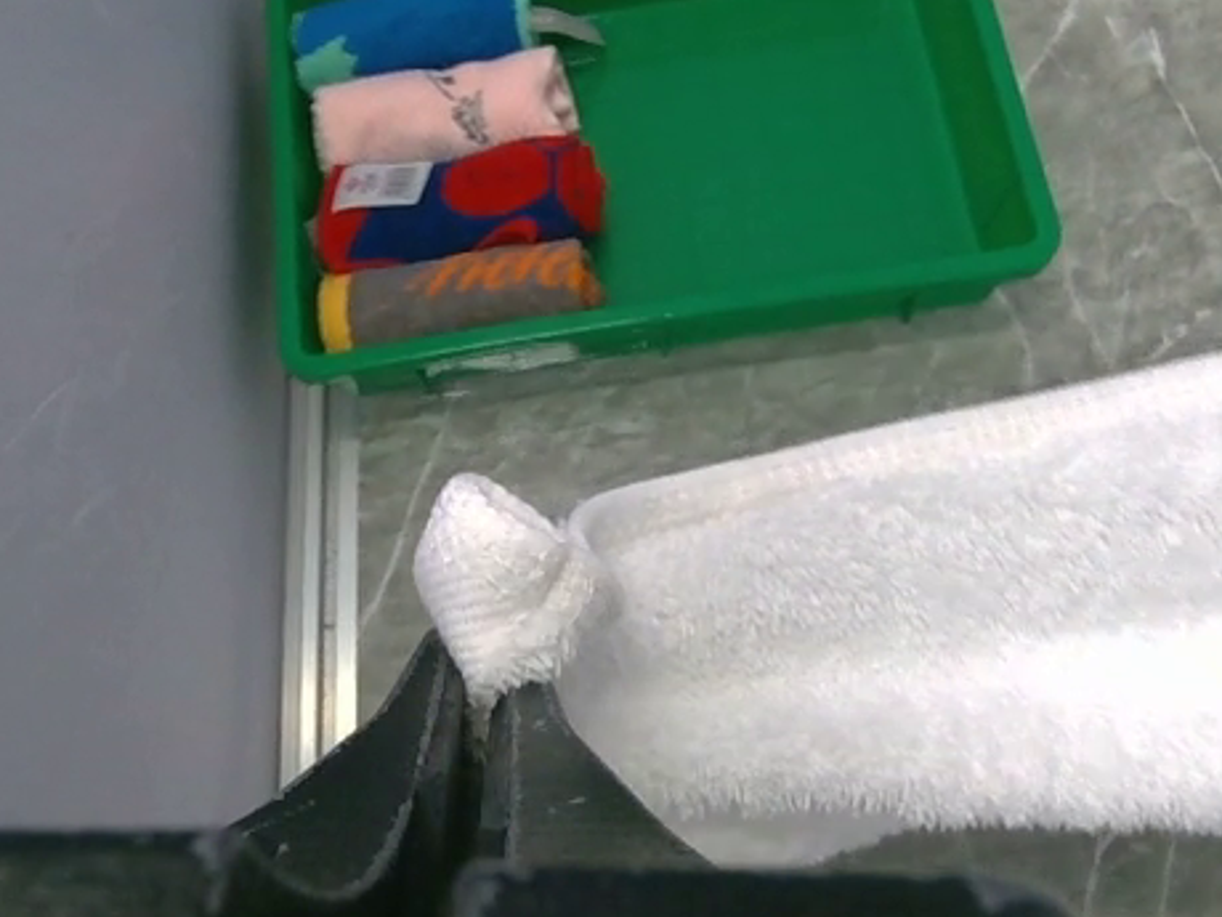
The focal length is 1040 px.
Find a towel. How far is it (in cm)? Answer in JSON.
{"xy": [532, 190], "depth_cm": 51.9}
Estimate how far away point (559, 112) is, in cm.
55.9
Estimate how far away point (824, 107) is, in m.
0.574
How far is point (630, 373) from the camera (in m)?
0.547
